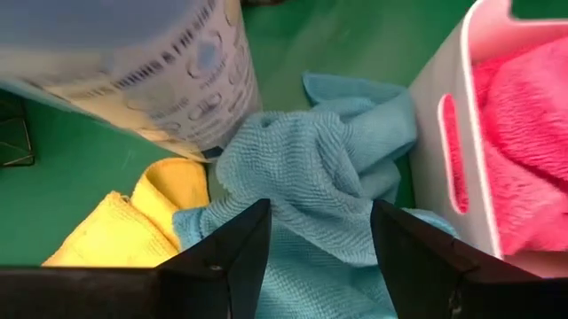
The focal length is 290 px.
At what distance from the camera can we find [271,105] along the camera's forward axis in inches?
7.90

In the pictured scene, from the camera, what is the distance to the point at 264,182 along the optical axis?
0.12 meters

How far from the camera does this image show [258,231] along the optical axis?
8.3cm

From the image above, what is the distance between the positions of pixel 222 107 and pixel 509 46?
165mm

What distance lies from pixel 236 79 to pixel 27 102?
0.19 meters

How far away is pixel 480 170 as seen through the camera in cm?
11.4

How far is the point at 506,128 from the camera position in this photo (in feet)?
0.46

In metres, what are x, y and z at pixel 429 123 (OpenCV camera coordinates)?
(0.079, -0.021, 0.157)

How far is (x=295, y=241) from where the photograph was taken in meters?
0.14

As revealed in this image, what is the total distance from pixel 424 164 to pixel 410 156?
0.072 feet

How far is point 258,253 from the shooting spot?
0.08m

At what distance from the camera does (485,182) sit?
0.11 meters

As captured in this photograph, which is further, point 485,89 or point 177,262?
point 485,89

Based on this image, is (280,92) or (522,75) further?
(280,92)

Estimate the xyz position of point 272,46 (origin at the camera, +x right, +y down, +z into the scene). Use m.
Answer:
(-0.010, -0.083, 0.206)

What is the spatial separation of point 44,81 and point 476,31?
0.17 metres

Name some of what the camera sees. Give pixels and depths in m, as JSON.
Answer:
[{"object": "white tub", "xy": [436, 115], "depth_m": 0.148}, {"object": "bright blue towel", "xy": [310, 168], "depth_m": 0.117}, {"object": "blue bottle", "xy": [133, 61], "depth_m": 0.050}, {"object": "yellow towel", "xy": [124, 225], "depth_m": 0.179}]

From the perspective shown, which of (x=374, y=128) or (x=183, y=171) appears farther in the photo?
(x=183, y=171)
